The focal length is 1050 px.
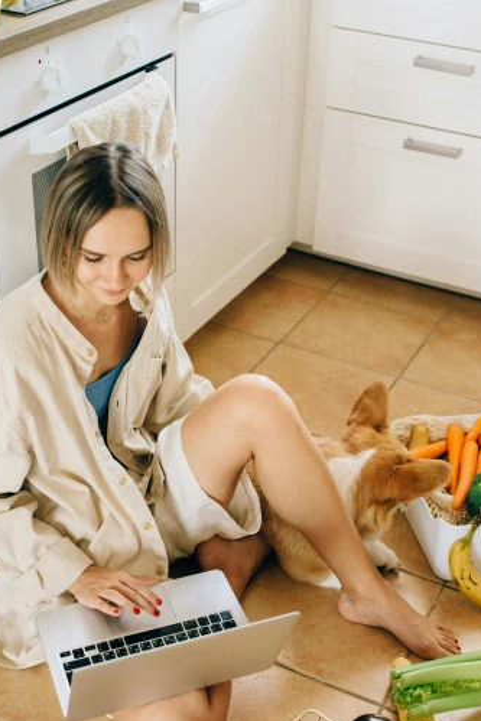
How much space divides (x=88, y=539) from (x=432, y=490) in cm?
56

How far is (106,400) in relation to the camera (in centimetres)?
168

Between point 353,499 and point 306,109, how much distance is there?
1.26m

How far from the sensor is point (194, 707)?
4.88 feet

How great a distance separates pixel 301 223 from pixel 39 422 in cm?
146

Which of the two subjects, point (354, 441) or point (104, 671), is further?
point (354, 441)

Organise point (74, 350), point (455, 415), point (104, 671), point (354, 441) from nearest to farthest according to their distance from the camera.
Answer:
1. point (104, 671)
2. point (74, 350)
3. point (354, 441)
4. point (455, 415)

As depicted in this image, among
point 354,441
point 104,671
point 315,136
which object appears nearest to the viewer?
point 104,671

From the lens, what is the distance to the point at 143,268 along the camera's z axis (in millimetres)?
1516

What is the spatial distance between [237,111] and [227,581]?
1.12m

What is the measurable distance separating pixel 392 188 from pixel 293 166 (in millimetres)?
268

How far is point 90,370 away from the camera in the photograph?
1.56m

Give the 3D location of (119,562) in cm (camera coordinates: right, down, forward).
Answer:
(-19, 31, 163)

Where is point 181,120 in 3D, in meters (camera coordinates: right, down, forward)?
(-0.12, -0.48, 2.12)

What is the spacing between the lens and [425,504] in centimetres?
188

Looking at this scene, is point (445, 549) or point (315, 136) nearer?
point (445, 549)

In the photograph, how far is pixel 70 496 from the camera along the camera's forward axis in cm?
157

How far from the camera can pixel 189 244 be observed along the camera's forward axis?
7.52ft

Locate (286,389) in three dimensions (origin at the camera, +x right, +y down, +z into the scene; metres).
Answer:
(0.10, 0.07, 2.37)

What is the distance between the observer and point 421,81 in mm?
2481

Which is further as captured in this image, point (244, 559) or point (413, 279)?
point (413, 279)

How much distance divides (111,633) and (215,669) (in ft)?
0.54

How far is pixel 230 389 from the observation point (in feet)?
5.42
